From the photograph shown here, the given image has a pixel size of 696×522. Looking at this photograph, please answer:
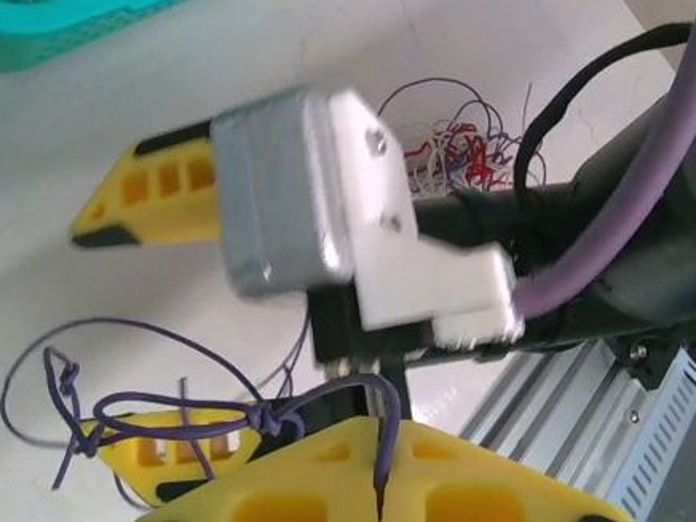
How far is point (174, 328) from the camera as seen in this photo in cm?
33.6

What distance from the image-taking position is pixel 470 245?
7.57 inches

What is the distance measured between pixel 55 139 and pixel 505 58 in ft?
1.21

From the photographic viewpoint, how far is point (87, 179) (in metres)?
0.33

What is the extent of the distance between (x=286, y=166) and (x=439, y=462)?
0.07 meters

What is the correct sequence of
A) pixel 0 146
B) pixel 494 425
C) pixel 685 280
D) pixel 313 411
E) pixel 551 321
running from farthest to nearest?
1. pixel 494 425
2. pixel 0 146
3. pixel 551 321
4. pixel 313 411
5. pixel 685 280

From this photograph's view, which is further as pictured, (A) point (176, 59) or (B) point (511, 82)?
(B) point (511, 82)

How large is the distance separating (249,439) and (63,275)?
0.611 ft

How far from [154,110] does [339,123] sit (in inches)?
10.57

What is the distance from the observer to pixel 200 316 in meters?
0.34

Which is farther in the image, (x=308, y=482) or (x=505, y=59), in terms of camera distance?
(x=505, y=59)

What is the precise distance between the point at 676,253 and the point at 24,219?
29.3 cm

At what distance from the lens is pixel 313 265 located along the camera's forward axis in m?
0.12

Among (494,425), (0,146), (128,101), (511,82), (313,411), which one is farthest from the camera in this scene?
(511,82)

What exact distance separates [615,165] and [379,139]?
0.06 meters

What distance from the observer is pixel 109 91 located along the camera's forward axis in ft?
1.15

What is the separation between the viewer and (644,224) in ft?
0.46

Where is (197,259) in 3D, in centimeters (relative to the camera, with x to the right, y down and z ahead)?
(-8.3, -0.1, 35.2)

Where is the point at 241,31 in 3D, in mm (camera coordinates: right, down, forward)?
(-70, -151, 405)

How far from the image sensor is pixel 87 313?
0.32 m

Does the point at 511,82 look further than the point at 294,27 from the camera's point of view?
Yes

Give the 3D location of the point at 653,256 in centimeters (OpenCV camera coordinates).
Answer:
(7.1, -0.1, 14.3)

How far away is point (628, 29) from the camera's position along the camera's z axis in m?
0.64
